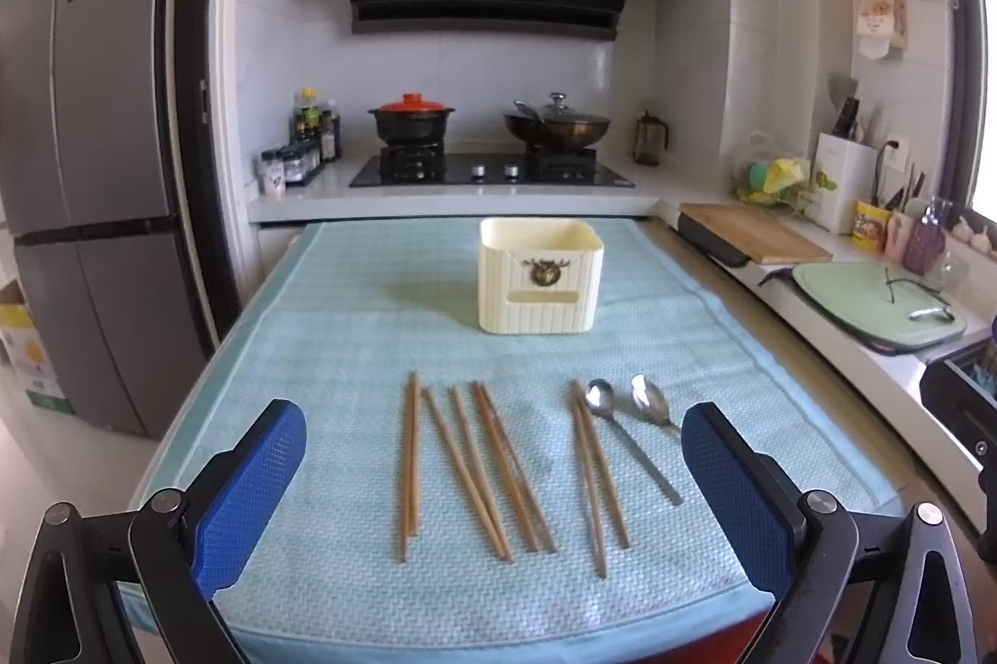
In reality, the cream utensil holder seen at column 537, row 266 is one hundred fifty-seven millimetres wide.
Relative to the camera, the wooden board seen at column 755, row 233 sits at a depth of seven hundred eighty-two millimetres.
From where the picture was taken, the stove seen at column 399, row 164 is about one thousand one hundred ninety millimetres away.
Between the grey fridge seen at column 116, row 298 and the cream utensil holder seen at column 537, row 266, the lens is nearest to the cream utensil holder.
